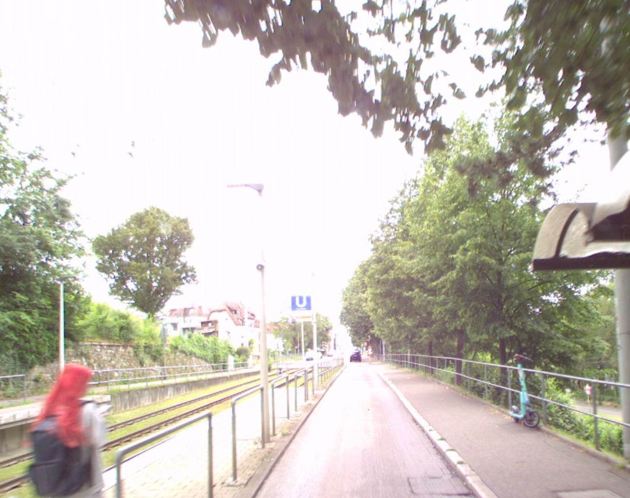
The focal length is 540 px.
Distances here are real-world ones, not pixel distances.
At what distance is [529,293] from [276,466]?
9547mm

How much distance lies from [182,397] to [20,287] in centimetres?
1018

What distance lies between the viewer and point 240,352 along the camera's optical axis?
200 feet

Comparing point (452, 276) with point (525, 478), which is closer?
point (525, 478)

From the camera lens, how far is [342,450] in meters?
7.83

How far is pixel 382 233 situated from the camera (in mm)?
22259

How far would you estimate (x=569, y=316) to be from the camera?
12.9 m

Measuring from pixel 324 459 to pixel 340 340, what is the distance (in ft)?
190

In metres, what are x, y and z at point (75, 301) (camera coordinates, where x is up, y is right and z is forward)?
(-2.50, -10.79, 25.36)

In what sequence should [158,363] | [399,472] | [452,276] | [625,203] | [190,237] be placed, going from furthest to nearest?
[190,237] > [158,363] > [452,276] > [399,472] > [625,203]

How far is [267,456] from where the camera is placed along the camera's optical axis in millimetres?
7310

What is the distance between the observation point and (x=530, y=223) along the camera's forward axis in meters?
12.6

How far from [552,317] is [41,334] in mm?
19117

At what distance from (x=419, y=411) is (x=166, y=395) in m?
18.7

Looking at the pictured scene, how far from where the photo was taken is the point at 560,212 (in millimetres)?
5277

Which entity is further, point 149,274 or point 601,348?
point 601,348

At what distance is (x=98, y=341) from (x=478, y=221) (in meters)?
21.2

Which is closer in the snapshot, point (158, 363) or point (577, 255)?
point (577, 255)

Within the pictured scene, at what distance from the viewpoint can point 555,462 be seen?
19.9ft

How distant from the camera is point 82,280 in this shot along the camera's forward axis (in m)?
24.6

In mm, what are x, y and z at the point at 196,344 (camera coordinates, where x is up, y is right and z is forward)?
(-7660, -9328, 43251)

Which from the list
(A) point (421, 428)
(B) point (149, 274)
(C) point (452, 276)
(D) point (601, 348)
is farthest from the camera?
(D) point (601, 348)

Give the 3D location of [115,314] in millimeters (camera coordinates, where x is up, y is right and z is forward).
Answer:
(-3715, -10828, 30394)
